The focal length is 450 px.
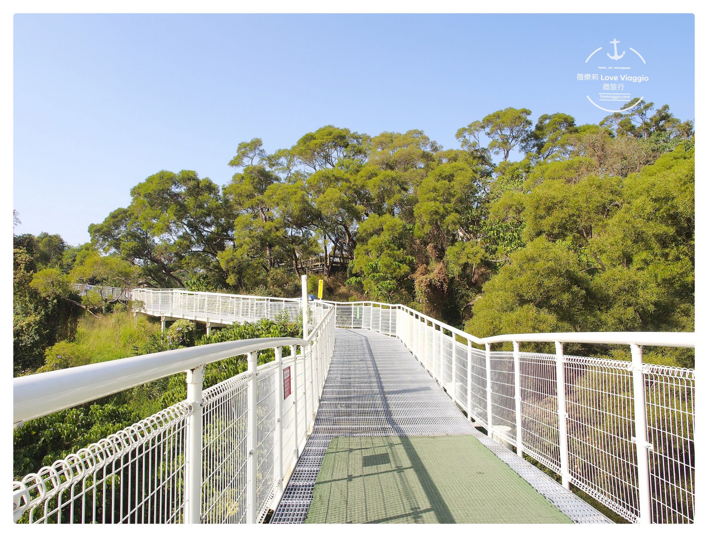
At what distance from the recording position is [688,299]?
12938 mm

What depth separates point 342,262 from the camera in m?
32.0

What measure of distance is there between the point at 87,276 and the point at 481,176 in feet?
84.5

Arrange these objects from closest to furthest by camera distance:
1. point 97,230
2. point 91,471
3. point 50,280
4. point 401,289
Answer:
point 91,471 < point 50,280 < point 401,289 < point 97,230

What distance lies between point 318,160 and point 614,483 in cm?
3349

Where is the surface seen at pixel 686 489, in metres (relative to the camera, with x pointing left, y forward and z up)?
(-1.86, 2.49, -1.24)

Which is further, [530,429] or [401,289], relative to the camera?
[401,289]

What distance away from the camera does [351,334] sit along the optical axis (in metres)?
17.5

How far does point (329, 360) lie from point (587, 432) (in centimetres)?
706

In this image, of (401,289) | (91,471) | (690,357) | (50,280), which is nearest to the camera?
(91,471)

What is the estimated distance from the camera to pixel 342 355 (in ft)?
38.1

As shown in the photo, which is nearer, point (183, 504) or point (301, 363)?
point (183, 504)

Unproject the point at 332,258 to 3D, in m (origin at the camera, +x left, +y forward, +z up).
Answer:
(1.55, 32.91, 0.71)

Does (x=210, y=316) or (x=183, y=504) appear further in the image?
(x=210, y=316)

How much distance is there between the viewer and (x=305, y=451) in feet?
14.7

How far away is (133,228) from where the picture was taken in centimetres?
3022

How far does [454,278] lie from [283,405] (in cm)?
2251

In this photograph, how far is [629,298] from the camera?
13227mm

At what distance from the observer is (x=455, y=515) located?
2883 mm

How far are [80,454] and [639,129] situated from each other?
126ft

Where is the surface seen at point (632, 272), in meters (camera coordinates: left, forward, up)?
(-8.24, 13.17, -0.11)

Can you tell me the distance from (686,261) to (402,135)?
24.6 m

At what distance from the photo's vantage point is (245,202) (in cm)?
2953
